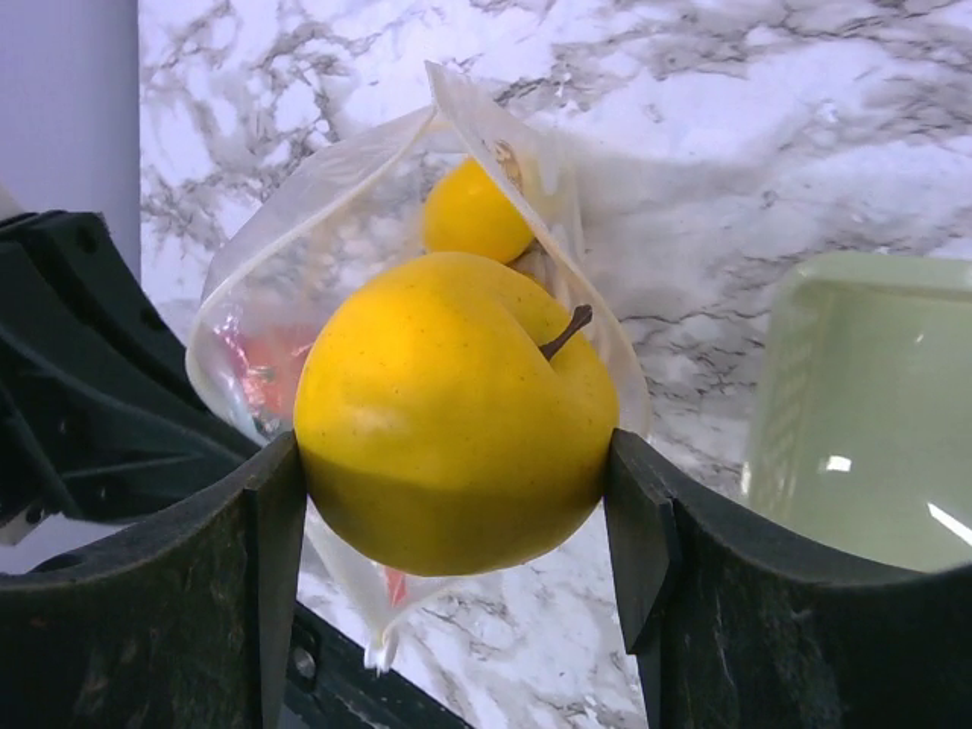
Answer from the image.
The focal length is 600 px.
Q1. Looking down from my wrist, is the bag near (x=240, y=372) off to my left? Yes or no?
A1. Yes

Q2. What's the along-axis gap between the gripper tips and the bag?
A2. 4.6 cm or so.

